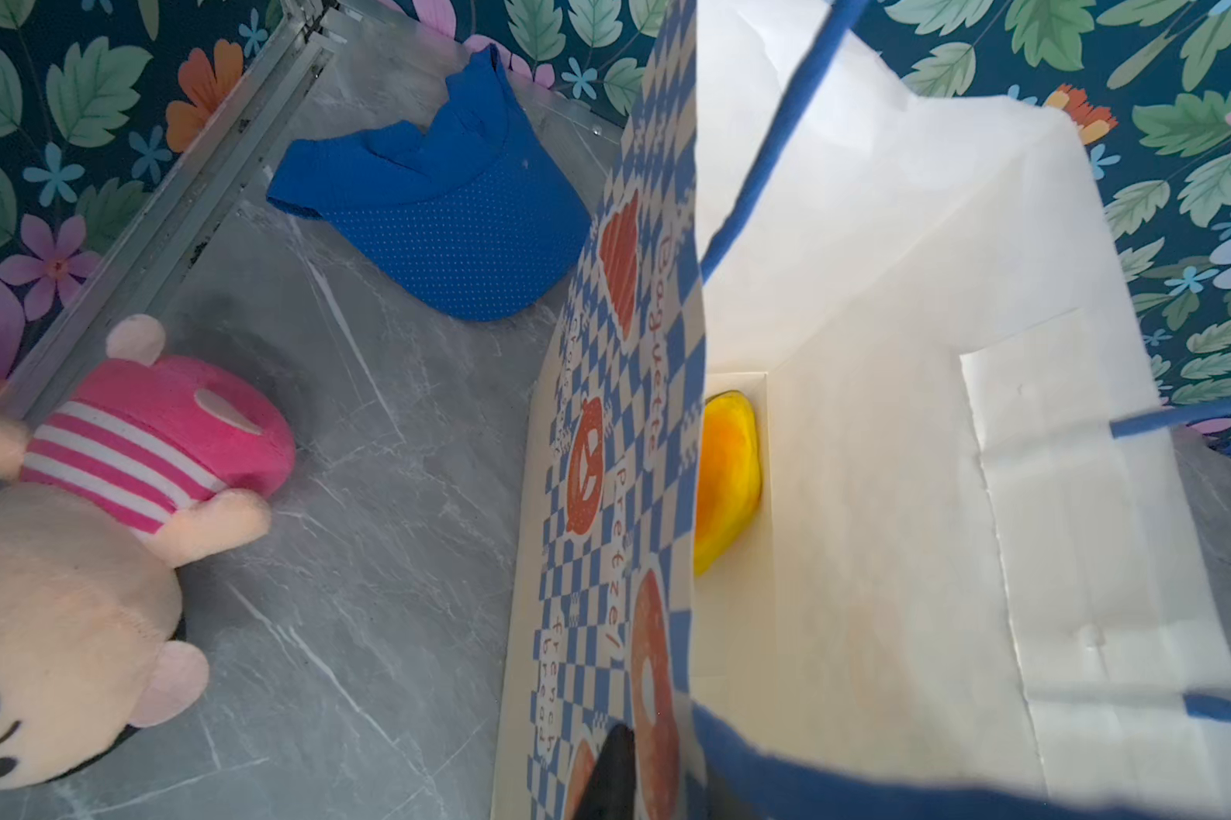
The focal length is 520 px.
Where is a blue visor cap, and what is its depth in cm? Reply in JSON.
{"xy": [454, 202], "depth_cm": 35.1}
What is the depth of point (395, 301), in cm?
35.8
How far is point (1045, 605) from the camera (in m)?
0.160
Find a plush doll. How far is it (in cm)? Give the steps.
Position in the image: (144, 477)
Edges: (124, 320), (124, 728)
Size in pixels = 728 - 320 = 408 px
True size ≈ 17.4 cm
Distance from the camera = focal length × true size / size in pixels = 520 × 17.4 / 408 = 22.2 cm
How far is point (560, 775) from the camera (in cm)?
15.5
